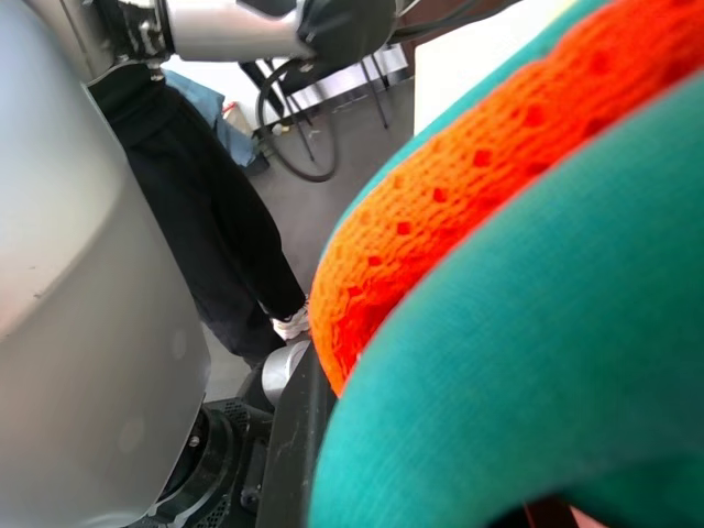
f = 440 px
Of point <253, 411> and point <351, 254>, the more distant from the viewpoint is point <253, 411>.
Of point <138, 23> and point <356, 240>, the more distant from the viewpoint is point <138, 23>.
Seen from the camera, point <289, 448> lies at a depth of 70 millimeters.
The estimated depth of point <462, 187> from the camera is 56 millimeters.
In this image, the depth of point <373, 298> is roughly 61 millimeters.
